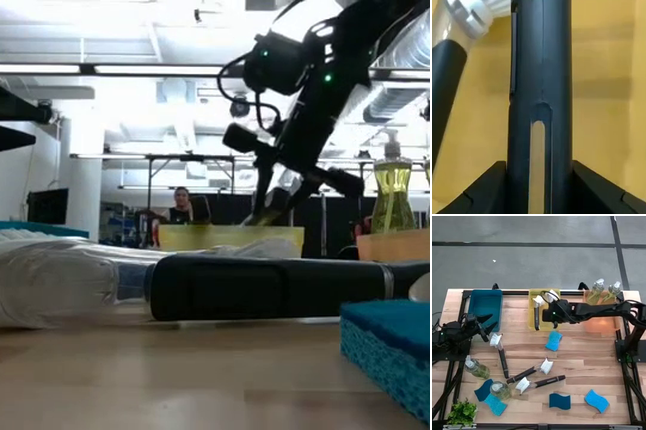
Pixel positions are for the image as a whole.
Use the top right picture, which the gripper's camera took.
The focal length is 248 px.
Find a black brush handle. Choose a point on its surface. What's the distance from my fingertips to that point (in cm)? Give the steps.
Where the fingertips would meet: at (540, 169), depth ≈ 10.9 cm
Black brush handle: at (540, 105), depth ≈ 9.3 cm
Ahead = object depth - fingertip depth = 9.3 - 10.9 = -1.6 cm
Right of the fingertips ≈ -0.2 cm
Down from the fingertips ≈ -2.7 cm
Distance = sqrt(ahead^2 + right^2 + down^2) = sqrt((-1.6)^2 + (-0.2)^2 + (-2.7)^2) = 3.1 cm
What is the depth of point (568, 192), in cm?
9.0
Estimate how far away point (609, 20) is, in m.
0.182
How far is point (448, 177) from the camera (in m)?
0.224
